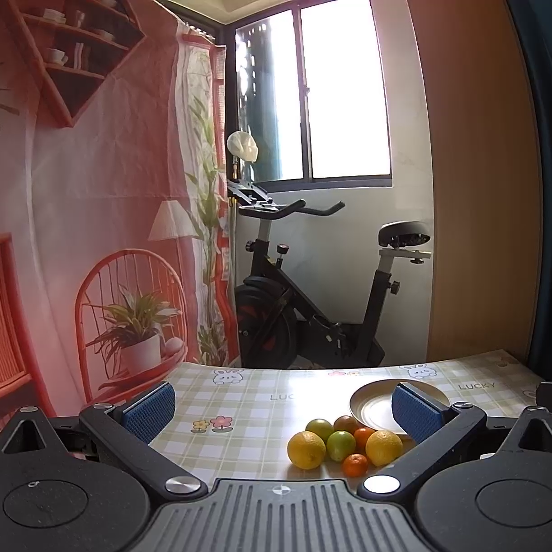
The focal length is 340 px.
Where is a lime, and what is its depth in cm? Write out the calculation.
Position in the image: (341, 445)
Edge pixels: (327, 455), (353, 435)
Size in pixels = √((353 - 327)² + (455 - 435)²) = 33 px
Real size ≈ 4.7 cm
Distance = focal length · real size / size in pixels = 340 · 4.7 / 33 = 48.4 cm
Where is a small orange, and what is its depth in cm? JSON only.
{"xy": [354, 465], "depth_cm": 42.4}
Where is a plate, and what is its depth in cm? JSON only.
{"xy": [372, 398], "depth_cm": 62.5}
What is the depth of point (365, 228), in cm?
151.6
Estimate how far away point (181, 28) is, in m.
0.886
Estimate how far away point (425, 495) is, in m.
0.054
